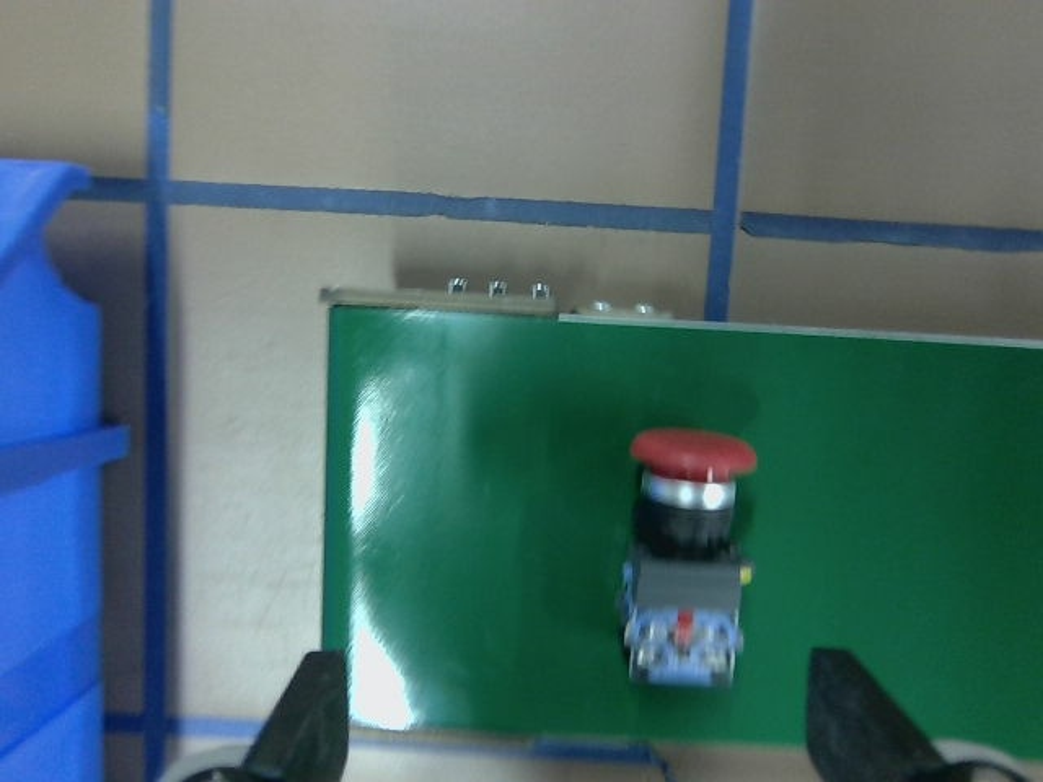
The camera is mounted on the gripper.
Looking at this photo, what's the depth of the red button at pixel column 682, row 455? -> 0.245 m
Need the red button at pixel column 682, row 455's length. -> 0.041 m
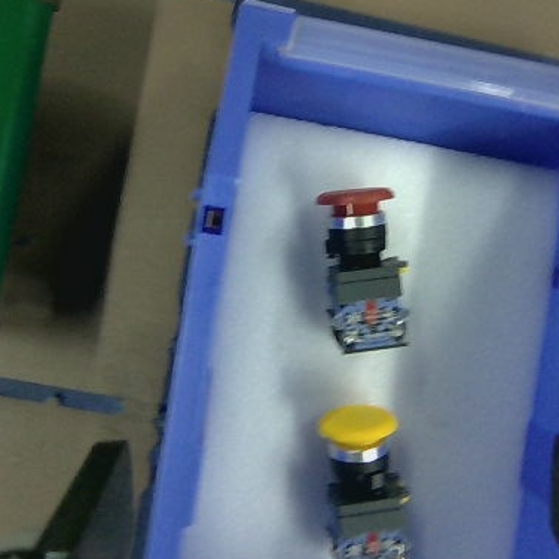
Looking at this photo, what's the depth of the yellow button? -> 0.332 m
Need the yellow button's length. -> 0.038 m
